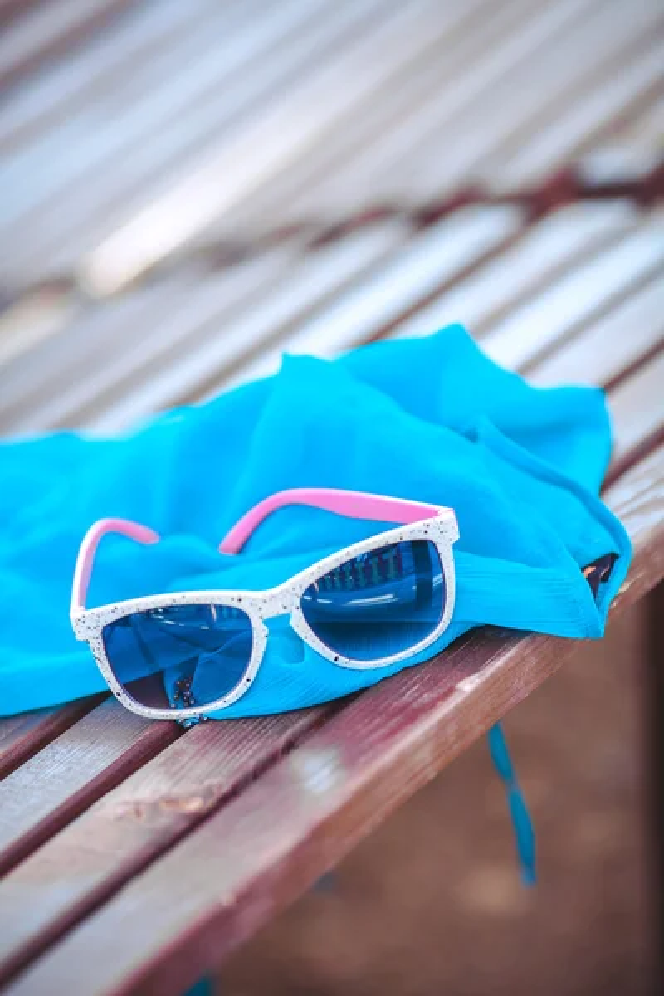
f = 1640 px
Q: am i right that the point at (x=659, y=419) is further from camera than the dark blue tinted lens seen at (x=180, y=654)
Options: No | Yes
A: Yes
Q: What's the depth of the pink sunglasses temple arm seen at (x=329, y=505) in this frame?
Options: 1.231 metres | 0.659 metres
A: 0.659 metres
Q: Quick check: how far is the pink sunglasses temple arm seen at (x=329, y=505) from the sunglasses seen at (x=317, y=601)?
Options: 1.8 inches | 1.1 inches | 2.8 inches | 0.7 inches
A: 2.8 inches
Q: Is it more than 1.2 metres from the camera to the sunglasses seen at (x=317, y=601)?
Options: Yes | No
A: No
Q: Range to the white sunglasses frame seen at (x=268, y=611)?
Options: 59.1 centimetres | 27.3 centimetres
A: 59.1 centimetres
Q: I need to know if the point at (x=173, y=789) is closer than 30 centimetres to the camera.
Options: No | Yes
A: No
